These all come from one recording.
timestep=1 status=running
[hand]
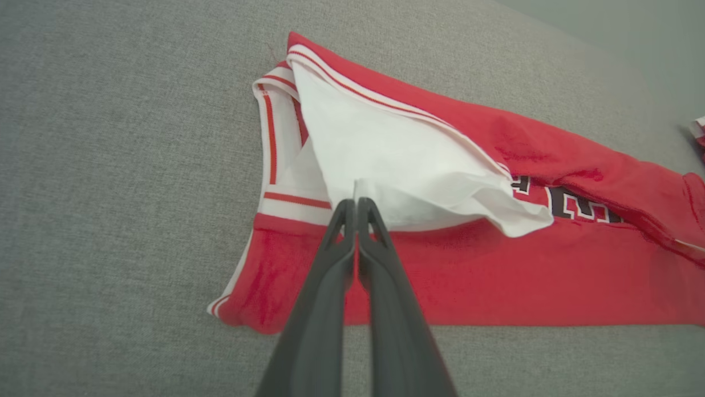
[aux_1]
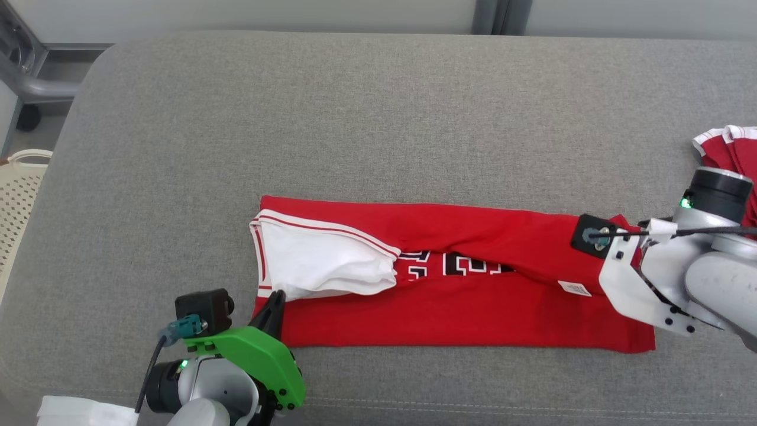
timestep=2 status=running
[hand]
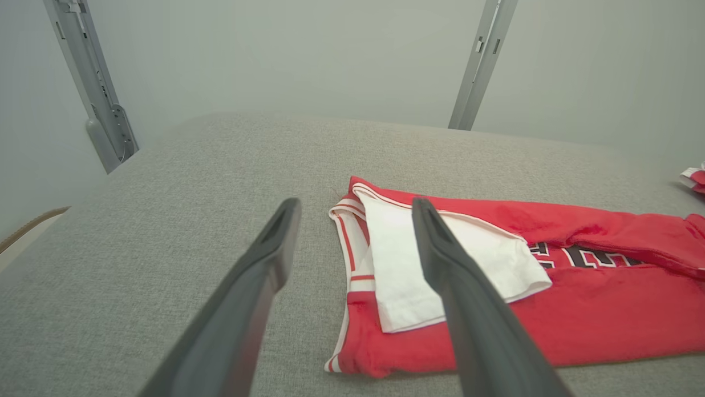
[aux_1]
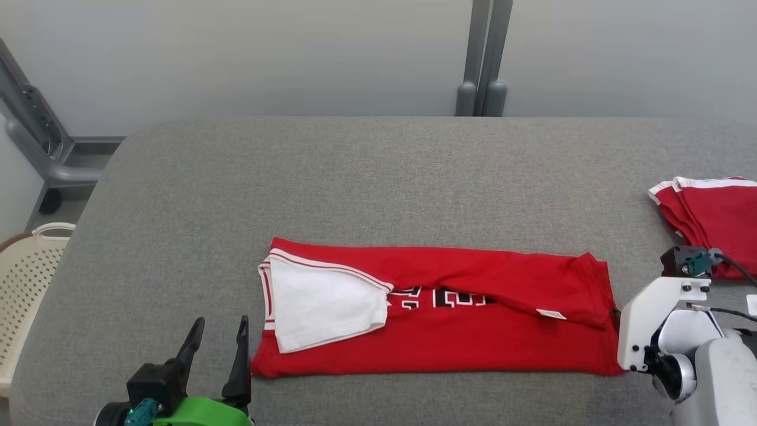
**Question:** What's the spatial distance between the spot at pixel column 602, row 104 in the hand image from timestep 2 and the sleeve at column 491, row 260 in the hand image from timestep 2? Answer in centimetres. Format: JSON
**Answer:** {"answer_cm": 88.3}

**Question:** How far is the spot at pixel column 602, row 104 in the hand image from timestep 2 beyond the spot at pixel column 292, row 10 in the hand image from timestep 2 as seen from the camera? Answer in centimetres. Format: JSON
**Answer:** {"answer_cm": 13.4}

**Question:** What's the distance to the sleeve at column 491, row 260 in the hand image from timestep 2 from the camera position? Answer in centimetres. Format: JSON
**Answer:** {"answer_cm": 22.6}

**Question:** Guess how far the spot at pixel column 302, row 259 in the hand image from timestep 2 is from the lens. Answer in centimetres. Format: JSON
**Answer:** {"answer_cm": 23.8}

